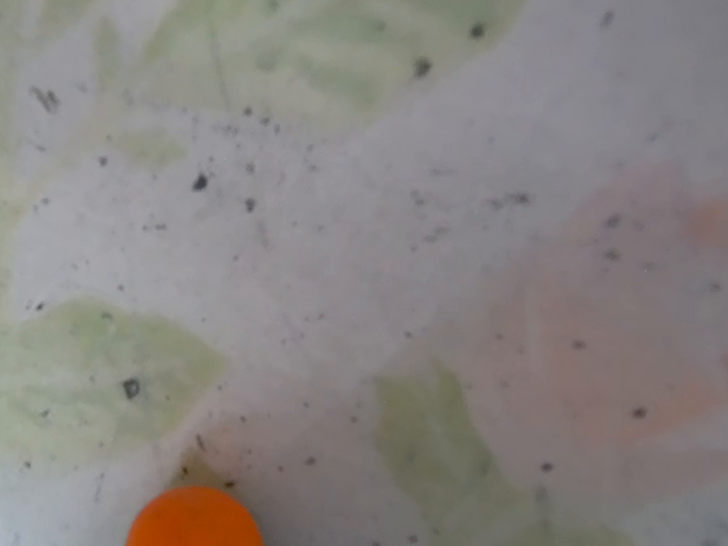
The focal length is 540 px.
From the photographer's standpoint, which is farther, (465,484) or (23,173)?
(465,484)

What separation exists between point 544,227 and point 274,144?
0.04m

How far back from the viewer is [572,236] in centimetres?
8.8

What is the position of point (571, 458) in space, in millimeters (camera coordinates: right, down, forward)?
(30, 27, 94)

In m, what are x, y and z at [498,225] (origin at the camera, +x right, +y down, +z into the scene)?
(0.017, -0.006, 0.086)

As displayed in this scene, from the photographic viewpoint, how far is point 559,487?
9.5 centimetres

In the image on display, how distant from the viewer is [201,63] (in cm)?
7.5

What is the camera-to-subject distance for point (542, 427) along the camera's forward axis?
93mm

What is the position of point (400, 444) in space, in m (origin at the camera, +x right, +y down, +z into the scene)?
(0.005, 0.026, 0.090)

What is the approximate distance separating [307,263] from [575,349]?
40 millimetres

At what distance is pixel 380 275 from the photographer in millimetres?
85

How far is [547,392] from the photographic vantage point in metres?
0.09

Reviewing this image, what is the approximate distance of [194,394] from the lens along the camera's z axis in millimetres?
83

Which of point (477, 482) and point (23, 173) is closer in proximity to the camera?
point (23, 173)

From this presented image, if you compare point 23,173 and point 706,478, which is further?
point 706,478

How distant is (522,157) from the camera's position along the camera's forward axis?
0.08 meters

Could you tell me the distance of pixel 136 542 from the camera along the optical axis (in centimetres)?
7.1

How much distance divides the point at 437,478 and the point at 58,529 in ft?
0.22

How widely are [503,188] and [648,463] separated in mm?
45

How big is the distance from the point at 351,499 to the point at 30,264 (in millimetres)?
64
